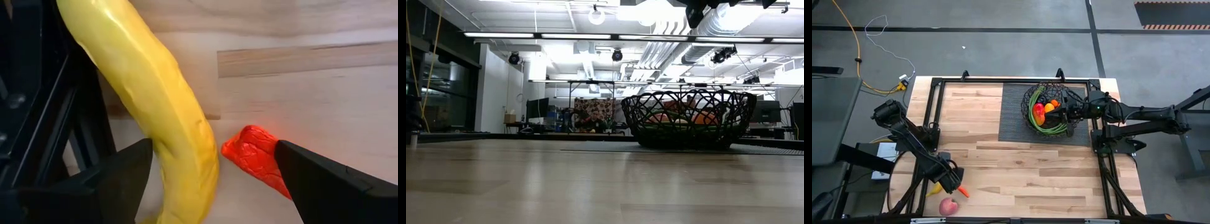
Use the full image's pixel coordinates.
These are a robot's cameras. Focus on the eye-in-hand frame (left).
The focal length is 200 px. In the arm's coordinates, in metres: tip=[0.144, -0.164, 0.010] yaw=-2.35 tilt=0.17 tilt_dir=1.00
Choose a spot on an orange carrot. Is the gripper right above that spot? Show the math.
Orange carrot: pixel (255, 156)
Spot straight below the gripper: (223, 123)
Error right in the picture ~ 0.022 m
Error up in the picture ~ -0.012 m
Picture right, in the arm's axes = (cos(yaw), sin(yaw)) = (cos(-2.35), sin(-2.35)) = (-0.703, -0.711)
Picture up, in the arm's axes = (-sin(yaw), cos(yaw)) = (0.711, -0.703)
Move = error right * picture right + error up * picture up = 0.022 * (-0.703, -0.711) + (-0.012) * (0.711, -0.703) = (-0.024, -0.007) m
Target = tip + move = (0.144, -0.164) + (-0.024, -0.007) = (0.120, -0.171) m
Length of the move = sqrt((-0.024)**2 + (-0.007)**2) = 0.025 m
Lined up (within 0.02 m)? 0.025 >= 0.02, so no
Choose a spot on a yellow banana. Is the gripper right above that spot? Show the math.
Yellow banana: pixel (156, 112)
Spot straight below the gripper: (223, 123)
Error right in the picture ~ -0.030 m
Error up in the picture ~ 0.024 m
Picture right, in the arm's axes = (cos(yaw), sin(yaw)) = (cos(-2.35), sin(-2.35)) = (-0.703, -0.711)
Picture up, in the arm's axes = (-sin(yaw), cos(yaw)) = (0.711, -0.703)
Move = error right * picture right + error up * picture up = -0.030 * (-0.703, -0.711) + 0.024 * (0.711, -0.703) = (0.038, 0.004) m
Target = tip + move = (0.144, -0.164) + (0.038, 0.004) = (0.182, -0.160) m
Length of the move = sqrt(0.038**2 + 0.004**2) = 0.038 m
Lined up (within 0.02 m)? 0.038 >= 0.02, so no
